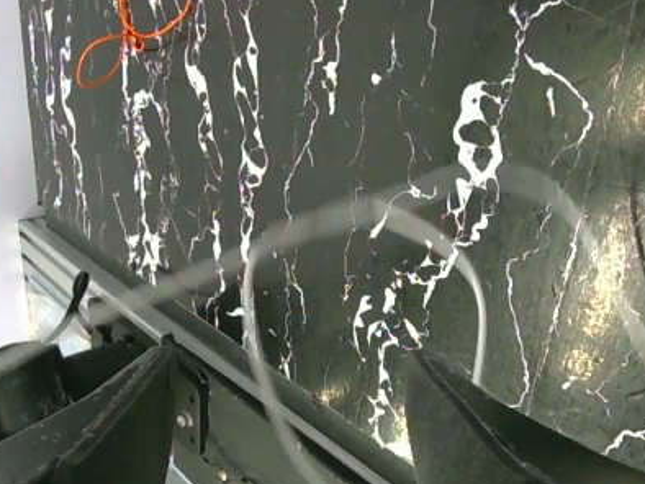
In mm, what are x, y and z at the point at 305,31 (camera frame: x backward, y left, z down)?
(-343, 9, -110)

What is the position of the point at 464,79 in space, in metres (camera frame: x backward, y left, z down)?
(-0.279, -0.060, -0.069)

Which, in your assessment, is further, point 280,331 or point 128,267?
point 128,267

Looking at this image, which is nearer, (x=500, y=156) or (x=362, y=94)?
(x=500, y=156)

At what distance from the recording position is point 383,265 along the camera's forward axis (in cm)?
33.3

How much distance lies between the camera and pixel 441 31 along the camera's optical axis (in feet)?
0.926

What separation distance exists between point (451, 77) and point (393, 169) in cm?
5.3

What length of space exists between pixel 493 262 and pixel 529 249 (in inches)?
0.74

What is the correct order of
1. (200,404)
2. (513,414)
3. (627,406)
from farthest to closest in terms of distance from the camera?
(200,404) > (627,406) > (513,414)

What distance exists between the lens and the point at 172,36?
0.436 metres

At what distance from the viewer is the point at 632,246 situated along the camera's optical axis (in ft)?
0.785

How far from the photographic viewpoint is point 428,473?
123 mm

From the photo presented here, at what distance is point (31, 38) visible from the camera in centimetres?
61.9

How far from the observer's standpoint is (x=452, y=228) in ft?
0.974

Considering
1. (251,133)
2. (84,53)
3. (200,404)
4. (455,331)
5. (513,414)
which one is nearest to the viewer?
(513,414)

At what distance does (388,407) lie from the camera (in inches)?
13.77

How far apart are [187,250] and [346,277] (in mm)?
168

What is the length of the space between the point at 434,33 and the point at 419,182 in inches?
2.59

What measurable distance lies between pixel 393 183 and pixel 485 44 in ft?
0.258

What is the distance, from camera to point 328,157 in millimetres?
348

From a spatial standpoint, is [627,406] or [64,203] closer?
[627,406]

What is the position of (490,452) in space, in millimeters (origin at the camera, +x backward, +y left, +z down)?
(-85, -23, 28)

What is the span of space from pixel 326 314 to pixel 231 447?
173mm
